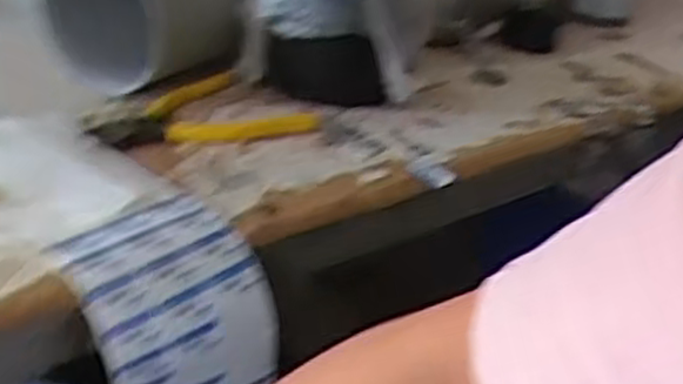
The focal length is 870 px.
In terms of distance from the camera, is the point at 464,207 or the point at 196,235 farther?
the point at 464,207

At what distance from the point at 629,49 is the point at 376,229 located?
0.522 m

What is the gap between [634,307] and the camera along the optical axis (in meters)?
0.277

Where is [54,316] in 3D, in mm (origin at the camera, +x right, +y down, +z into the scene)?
(-159, 69, 485)

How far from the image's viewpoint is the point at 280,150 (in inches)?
26.39

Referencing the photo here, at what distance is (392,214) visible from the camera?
627 mm

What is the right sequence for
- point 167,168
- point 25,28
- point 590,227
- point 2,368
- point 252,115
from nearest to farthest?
point 590,227 < point 2,368 < point 167,168 < point 252,115 < point 25,28

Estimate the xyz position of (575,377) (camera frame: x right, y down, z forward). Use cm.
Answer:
(8.1, 6.4, 30.4)

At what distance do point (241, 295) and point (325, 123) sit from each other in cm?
22.1

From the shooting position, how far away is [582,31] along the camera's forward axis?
1.007 metres

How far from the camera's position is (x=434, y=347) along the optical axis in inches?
15.70

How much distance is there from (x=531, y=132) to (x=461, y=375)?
40.4 cm

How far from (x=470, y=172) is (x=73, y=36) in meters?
0.386

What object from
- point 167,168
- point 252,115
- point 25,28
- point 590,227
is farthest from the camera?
point 25,28

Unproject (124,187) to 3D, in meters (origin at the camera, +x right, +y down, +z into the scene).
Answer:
(-0.145, -0.003, 0.579)

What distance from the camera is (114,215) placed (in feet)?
1.818

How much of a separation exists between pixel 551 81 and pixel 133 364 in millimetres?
521

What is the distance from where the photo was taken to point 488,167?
70.2 centimetres

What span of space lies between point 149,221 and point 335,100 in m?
0.267

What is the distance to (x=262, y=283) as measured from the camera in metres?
0.561

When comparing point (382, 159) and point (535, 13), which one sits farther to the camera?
point (535, 13)

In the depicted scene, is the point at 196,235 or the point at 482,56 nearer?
the point at 196,235

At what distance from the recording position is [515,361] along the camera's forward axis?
333 millimetres
